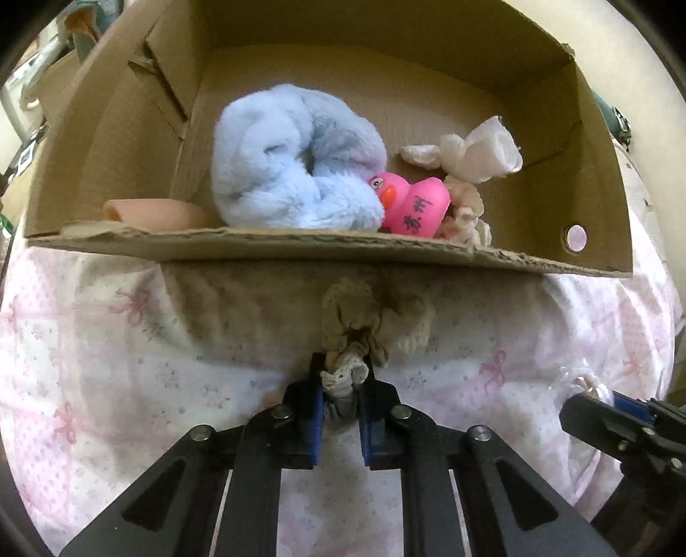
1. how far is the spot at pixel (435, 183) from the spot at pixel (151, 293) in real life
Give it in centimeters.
My estimate is 14.9 centimeters.
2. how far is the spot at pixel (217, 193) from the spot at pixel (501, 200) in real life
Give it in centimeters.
My estimate is 19.1 centimeters.
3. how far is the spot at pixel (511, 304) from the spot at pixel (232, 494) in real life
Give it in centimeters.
My estimate is 16.4 centimeters.
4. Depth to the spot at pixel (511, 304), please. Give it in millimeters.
Somewhere near 137 millimeters.
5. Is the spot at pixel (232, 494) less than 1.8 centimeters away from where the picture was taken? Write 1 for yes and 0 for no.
0
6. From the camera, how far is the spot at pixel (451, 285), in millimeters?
Around 132 millimeters.
